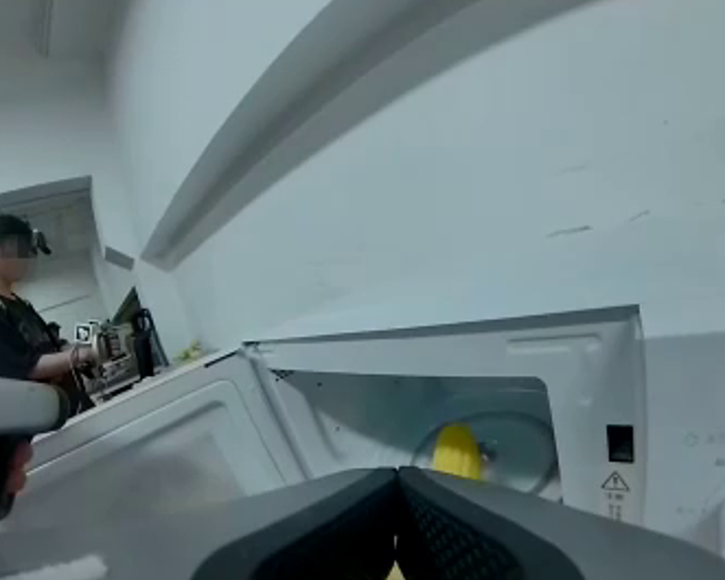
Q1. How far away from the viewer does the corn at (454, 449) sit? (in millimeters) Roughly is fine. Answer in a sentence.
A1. It's roughly 305 mm from the lens.

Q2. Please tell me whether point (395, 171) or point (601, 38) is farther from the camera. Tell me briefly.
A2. Point (395, 171), I'd say.

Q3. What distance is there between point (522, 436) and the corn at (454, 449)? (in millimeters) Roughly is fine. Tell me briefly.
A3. About 101 mm.

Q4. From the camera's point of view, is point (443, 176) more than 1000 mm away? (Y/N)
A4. N.

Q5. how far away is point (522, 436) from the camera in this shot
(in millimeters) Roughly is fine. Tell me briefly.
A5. 339 mm or so.

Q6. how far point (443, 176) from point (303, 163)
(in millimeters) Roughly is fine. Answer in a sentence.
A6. I'd say 461 mm.

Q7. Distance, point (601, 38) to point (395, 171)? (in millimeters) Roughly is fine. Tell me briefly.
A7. Around 464 mm.

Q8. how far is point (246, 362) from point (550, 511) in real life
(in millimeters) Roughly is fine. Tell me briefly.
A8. Around 316 mm.

